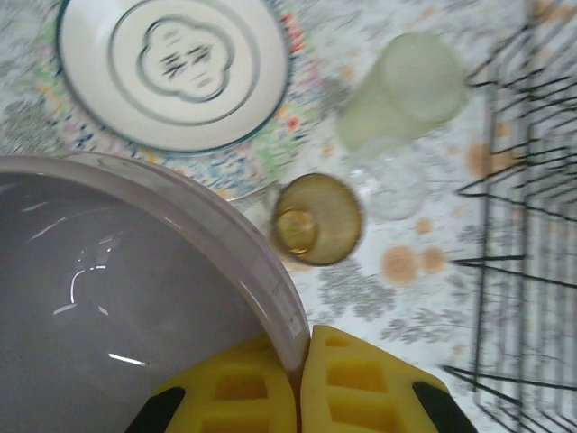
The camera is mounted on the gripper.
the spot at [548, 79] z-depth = 47 centimetres
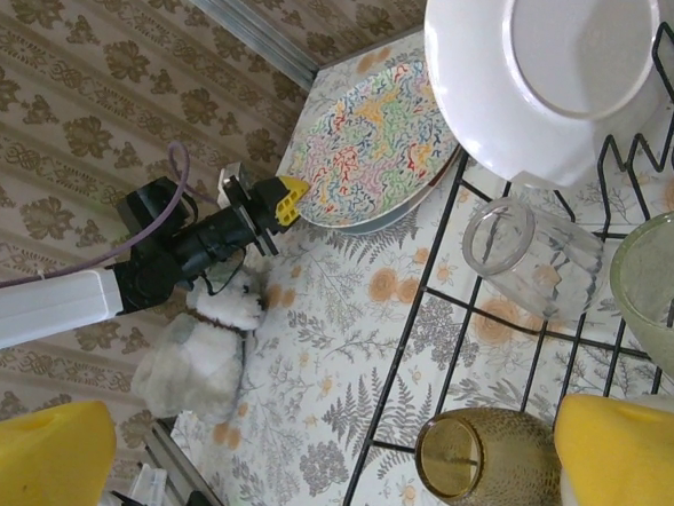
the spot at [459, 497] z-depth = 25 centimetres
